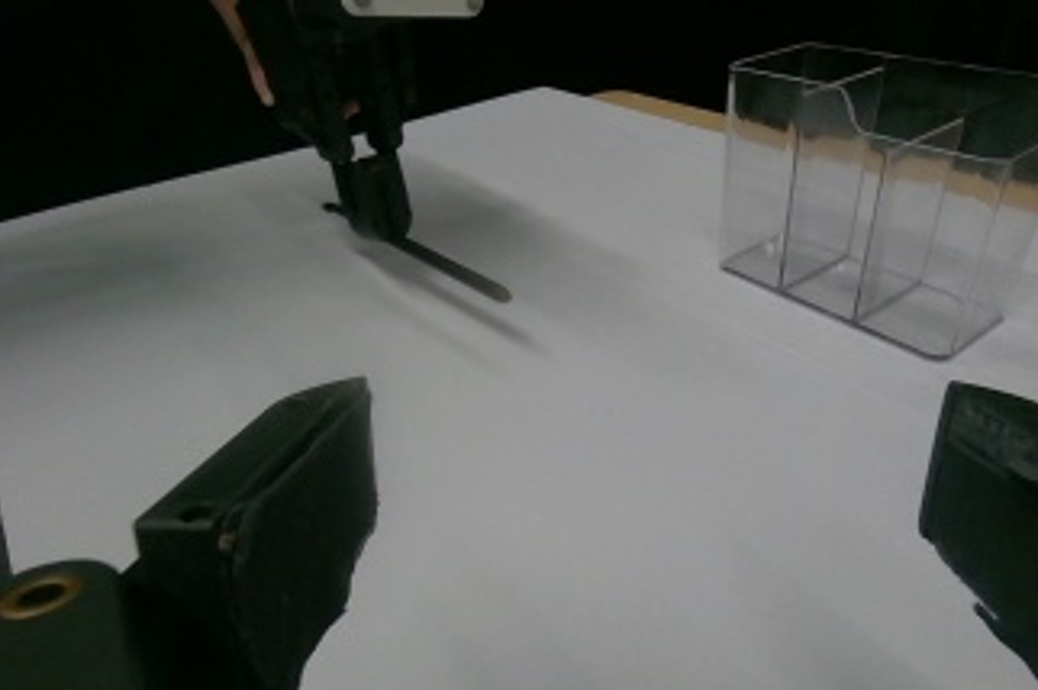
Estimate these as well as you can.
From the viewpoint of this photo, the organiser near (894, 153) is 10.5 in away.
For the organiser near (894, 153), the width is 5.2 in.
